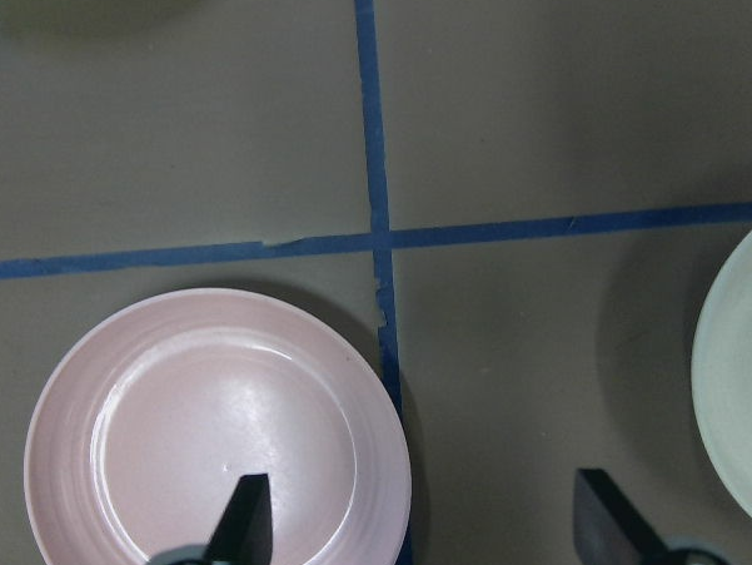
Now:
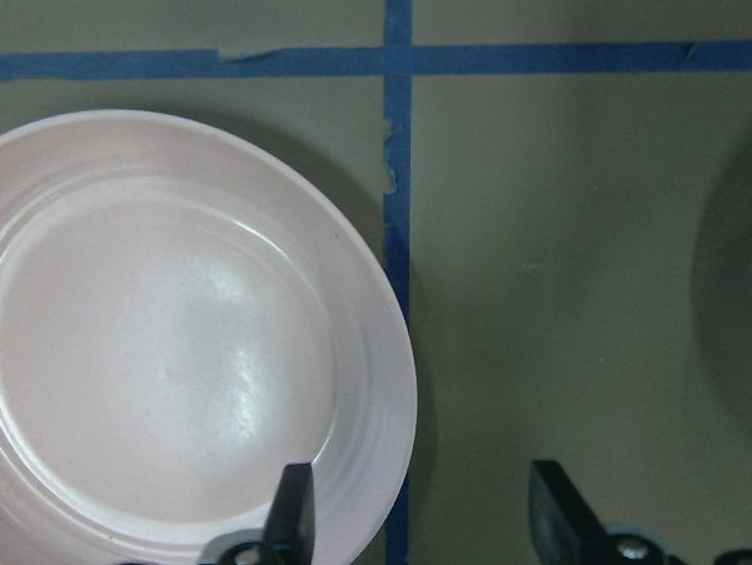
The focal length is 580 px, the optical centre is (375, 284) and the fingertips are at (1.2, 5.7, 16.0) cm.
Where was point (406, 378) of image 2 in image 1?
[402, 456]
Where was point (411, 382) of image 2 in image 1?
[405, 459]
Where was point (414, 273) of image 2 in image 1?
[403, 380]
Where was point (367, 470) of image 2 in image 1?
[379, 529]
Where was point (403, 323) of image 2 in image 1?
[397, 416]
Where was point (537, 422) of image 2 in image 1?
[502, 484]
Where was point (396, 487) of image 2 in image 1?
[400, 539]
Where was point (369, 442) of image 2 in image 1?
[379, 507]
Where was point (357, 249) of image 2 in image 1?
[362, 367]
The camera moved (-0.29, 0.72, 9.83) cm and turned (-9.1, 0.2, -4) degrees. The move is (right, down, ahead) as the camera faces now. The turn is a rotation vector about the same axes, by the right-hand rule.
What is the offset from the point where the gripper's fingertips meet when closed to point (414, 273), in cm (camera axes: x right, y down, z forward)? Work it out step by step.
Same point in image 1: (403, 380)
Lens distortion: small
Corrected for the turn = (403, 380) rotated by (9.1, -0.2, 4) degrees = (397, 289)
Shift in x = 397 - 414 = -17 px
Pixels from centre = 397 - 375 = 22 px
Depth = (focal length * move right - pixels from centre * move ahead) / shift = (580 * (-0.29) - 22 * 9.83) / (-17) = (-168.2 - 216.26) / (-17) = -384.46 / (-17) = 22.6 cm
Right of the camera = (x - centre x) * depth / focal length = (414 - 375) * 22.6 / 580 = 1.5 cm
Down from the camera = (y - centre y) * depth / focal length = (273 - 284) * 22.6 / 580 = -0.4 cm
Offset = (right, down, depth) - fingertips = (1.5, -0.4, 22.6) - (1.2, 5.7, 16.0) = (0.3, -6.1, 6.6) cm
Between the fingers? no
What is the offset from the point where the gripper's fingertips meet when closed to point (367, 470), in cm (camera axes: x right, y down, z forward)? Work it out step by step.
Same point in image 1: (379, 529)
Lens distortion: small
Corrected for the turn = (379, 529) rotated by (9.1, -0.2, 4) degrees = (364, 426)
Shift in y = 426 - 470 = -44 px
Pixels from centre = 426 - 284 = 142 px
Depth = (focal length * move down - pixels from centre * move ahead) / shift = (580 * 0.72 - 142 * 9.83) / (-44) = (417.6 - 1395.86) / (-44) = -978.26 / (-44) = 22.2 cm
Right of the camera = (x - centre x) * depth / focal length = (367 - 375) * 22.2 / 580 = -0.3 cm
Down from the camera = (y - centre y) * depth / focal length = (470 - 284) * 22.2 / 580 = 7.1 cm
Offset = (right, down, depth) - fingertips = (-0.3, 7.1, 22.2) - (1.2, 5.7, 16.0) = (-1.5, 1.4, 6.2) cm
Between the fingers? no
